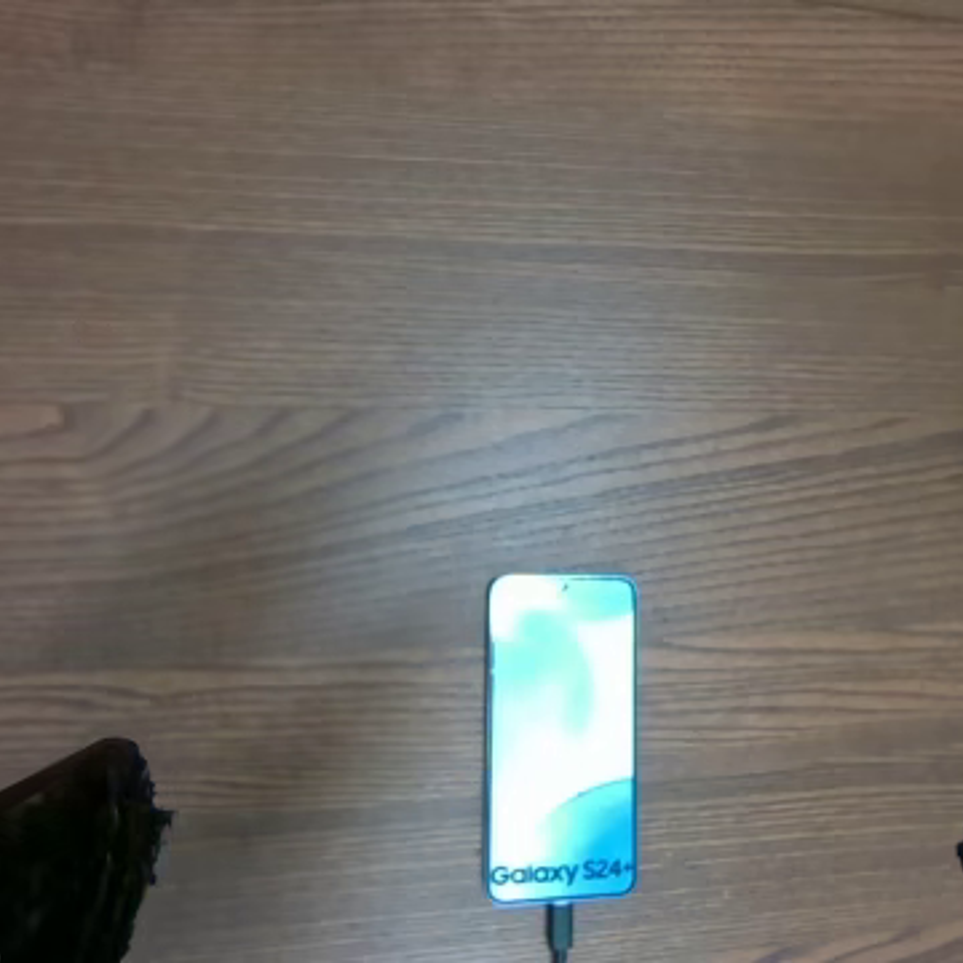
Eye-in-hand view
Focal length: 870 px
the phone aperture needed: 74 millimeters.
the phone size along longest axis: 157 millimeters.
